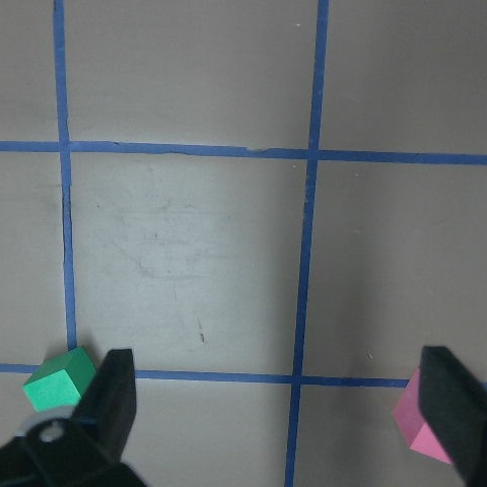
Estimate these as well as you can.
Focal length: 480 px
Query: What is the Euclidean distance from the gripper fingertips to the pink cube @ <418, 433>?
Result: I estimate 368 mm.
